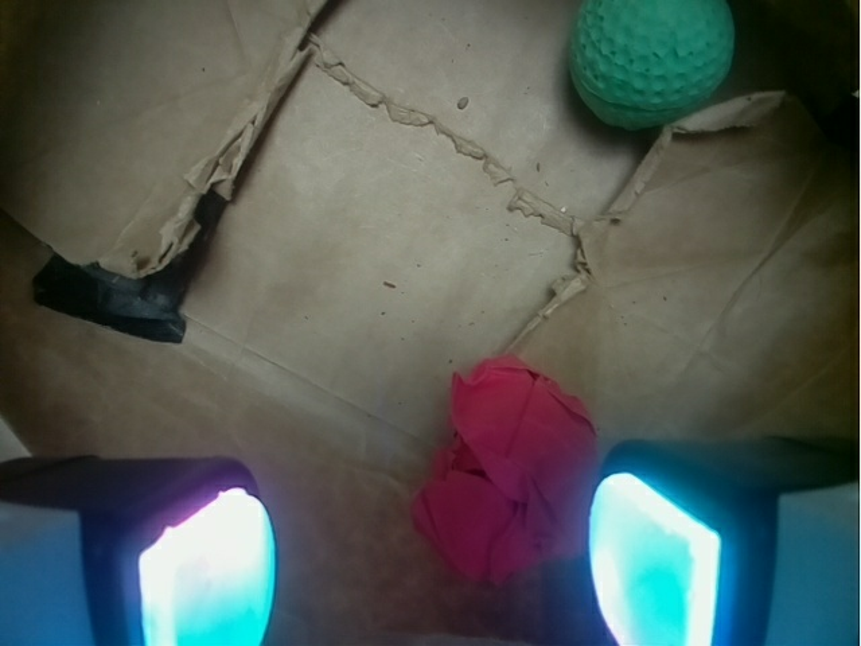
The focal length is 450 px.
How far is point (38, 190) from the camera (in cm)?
13.6
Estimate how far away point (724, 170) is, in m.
0.125
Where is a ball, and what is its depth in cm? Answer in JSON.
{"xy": [647, 59], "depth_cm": 9.3}
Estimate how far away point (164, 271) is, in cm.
14.0
